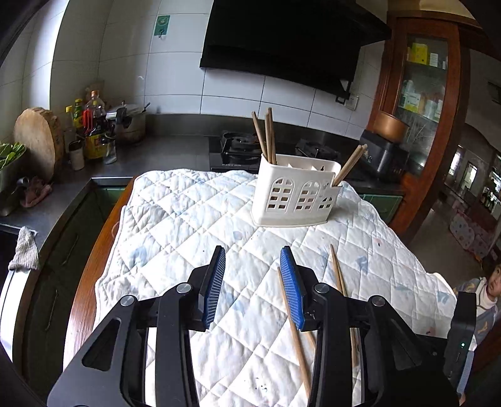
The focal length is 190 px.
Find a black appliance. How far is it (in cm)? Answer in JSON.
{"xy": [383, 158], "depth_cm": 85.6}
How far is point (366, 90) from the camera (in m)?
1.03
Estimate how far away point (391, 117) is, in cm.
77.3
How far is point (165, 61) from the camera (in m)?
0.74
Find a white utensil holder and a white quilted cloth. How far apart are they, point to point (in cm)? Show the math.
White utensil holder: pixel (294, 195), depth: about 38.4 cm
White quilted cloth: pixel (178, 213), depth: about 40.2 cm
Difference in the image plane: about 25.1 cm
Depth difference = 40.2 - 38.4 = 1.8 cm
Straight-line distance = sqrt(difference in the image plane^2 + depth difference^2) = sqrt(25.1^2 + 1.8^2) = 25.2 cm
